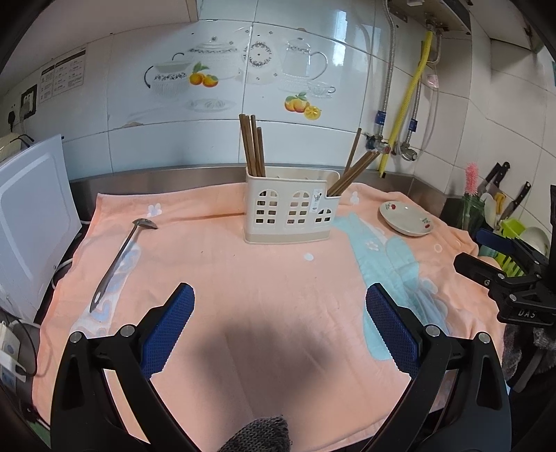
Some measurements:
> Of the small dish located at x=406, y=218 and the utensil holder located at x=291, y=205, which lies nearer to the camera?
The utensil holder
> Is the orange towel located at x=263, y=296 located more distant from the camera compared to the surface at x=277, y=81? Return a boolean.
False
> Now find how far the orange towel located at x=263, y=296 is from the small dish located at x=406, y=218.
52.6 cm
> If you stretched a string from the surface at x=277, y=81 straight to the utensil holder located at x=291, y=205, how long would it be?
29.9 cm
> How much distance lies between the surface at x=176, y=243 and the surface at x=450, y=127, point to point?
87.5 cm
